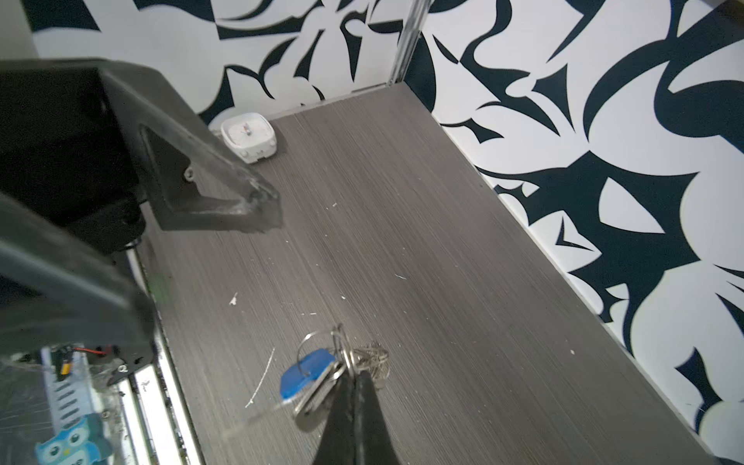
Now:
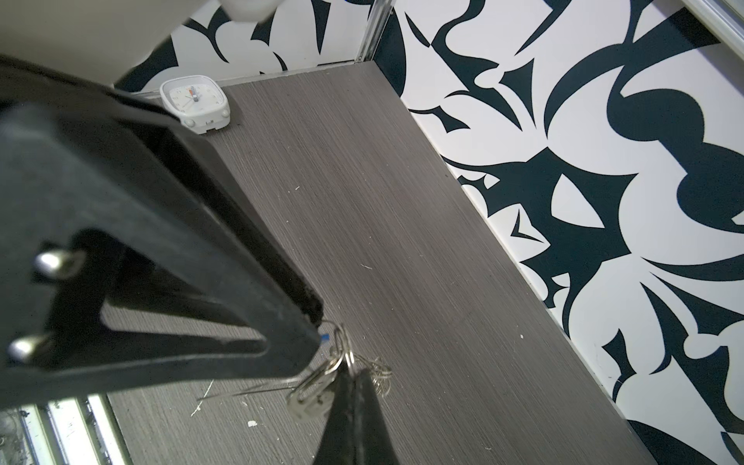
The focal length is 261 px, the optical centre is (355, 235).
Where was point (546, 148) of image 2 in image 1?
[589, 151]
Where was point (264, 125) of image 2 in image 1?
[305, 150]
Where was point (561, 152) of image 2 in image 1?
[605, 154]
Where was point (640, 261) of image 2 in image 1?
[713, 269]
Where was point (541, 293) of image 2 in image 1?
[595, 306]
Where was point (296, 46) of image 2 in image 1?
[332, 77]
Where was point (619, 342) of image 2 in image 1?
[696, 363]
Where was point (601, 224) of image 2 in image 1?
[660, 229]
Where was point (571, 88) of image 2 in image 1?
[611, 89]
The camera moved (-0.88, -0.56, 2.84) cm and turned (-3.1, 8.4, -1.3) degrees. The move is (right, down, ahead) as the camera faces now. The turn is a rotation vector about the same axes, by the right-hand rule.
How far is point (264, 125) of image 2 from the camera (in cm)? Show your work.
Match in image 1: (305, 150)
Lens distortion: small
With the camera's turn undone = (305, 150) rotated by (3.1, -8.4, 1.3) degrees = (265, 129)
Disparity in y = 129 - 125 = 4 px, too small to triangulate
Estimated depth ≈ 51.0 cm
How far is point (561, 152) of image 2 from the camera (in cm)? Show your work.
Match in image 1: (605, 154)
Lens distortion: small
With the camera's turn undone = (605, 154) rotated by (3.1, -8.4, 1.3) degrees = (545, 153)
Disparity in x = 545 - 561 = -16 px
Pixels from centre = 545 - 355 = 190 px
Depth = (focal length × move right - pixels from centre × move ahead) / disparity = (261 × (-0.88) - 190 × 2.84) / (-16) = (-229.68 - 539.6) / (-16) = -769.28 / (-16) = 48.1 cm
